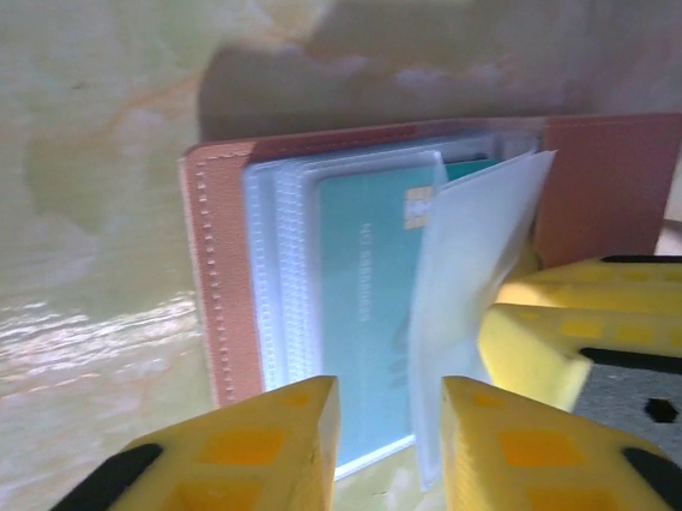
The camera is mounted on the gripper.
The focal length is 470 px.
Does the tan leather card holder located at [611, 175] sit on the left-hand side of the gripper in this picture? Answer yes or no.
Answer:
no
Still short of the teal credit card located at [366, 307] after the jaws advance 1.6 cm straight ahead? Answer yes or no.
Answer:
yes
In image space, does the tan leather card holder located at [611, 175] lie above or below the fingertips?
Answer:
In the image, the tan leather card holder located at [611, 175] is above the fingertips.
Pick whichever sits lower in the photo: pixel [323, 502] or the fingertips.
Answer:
In the photo, pixel [323, 502] appears lower than the fingertips.
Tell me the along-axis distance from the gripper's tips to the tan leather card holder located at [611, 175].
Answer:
Along the gripper's pointing direction, the tan leather card holder located at [611, 175] lies ahead of the fingertips by 7.5 cm.
